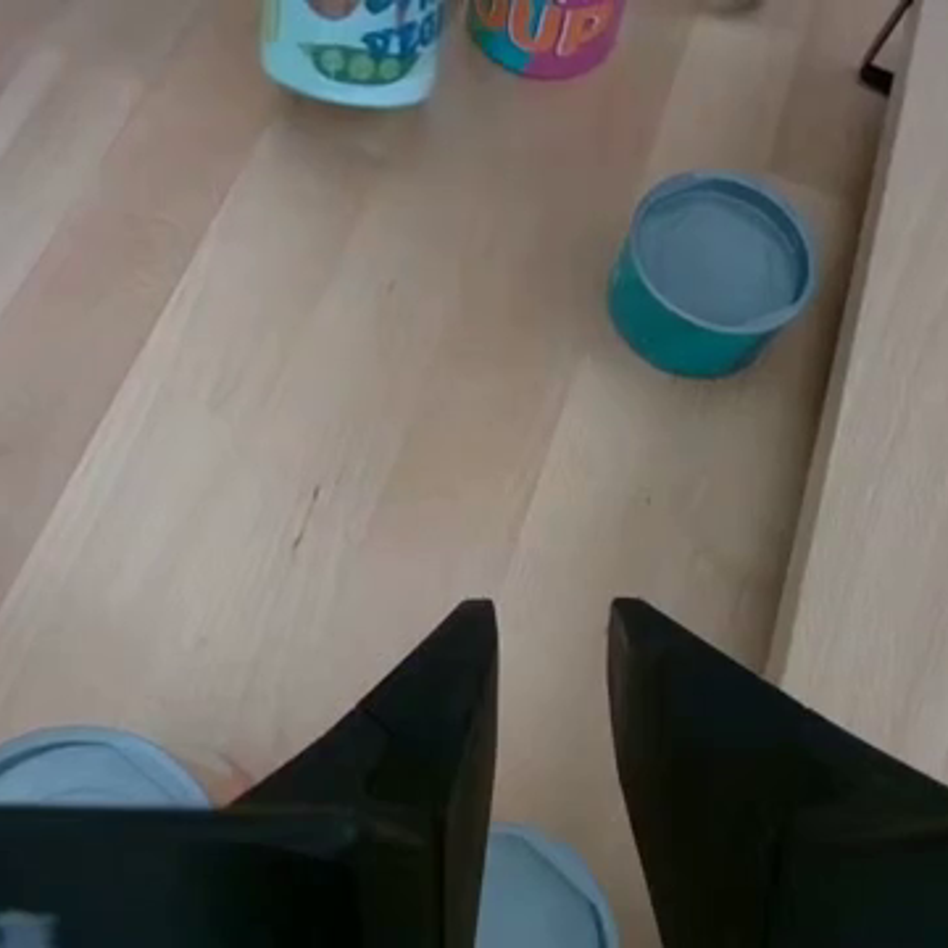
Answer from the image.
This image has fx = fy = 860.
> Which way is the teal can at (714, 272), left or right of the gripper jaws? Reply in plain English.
right
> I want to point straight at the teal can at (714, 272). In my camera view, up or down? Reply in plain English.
Up.
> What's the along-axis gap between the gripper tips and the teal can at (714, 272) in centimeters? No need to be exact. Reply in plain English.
Roughly 20 centimetres ahead of the tips.
